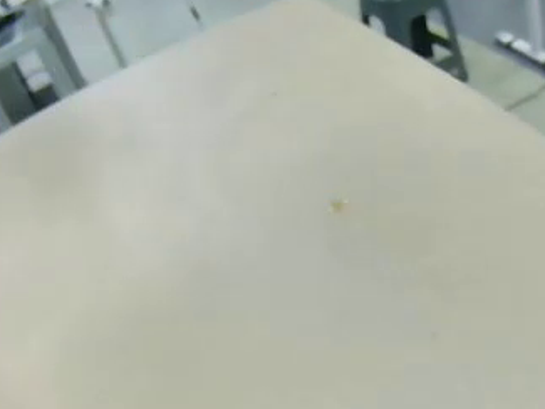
<question>Camera-to-point at (331, 86) range (cm)? Roughly is fine.</question>
<answer>The point at (331, 86) appears at a camera distance of 71 cm.</answer>
<question>Which is nearer to the camera, would you say: the point at (307, 304) or the point at (468, 25)?</question>
<answer>Of the point at (307, 304) and the point at (468, 25), nearest the camera position is the point at (307, 304).</answer>
<question>How much distance separates the camera from the point at (29, 51) (cm)? Roughly is fine.</question>
<answer>From the viewpoint of this photo, the point at (29, 51) is 203 cm away.</answer>
<question>What's the camera depth reading for the point at (156, 213) (cm)? Roughly is fine.</question>
<answer>The picture puts the point at (156, 213) at a depth of 61 cm.</answer>
<question>Give an estimate of the distance between the point at (468, 25) and the point at (307, 304). (in cm) Roughly is fine.</question>
<answer>The vector from the point at (468, 25) to the point at (307, 304) has a length of 264 cm.</answer>
<question>Given the point at (170, 121) and the point at (140, 191), return the one closer to the camera.</question>
<answer>Between the point at (170, 121) and the point at (140, 191), the one more in the foreground is the point at (140, 191).</answer>
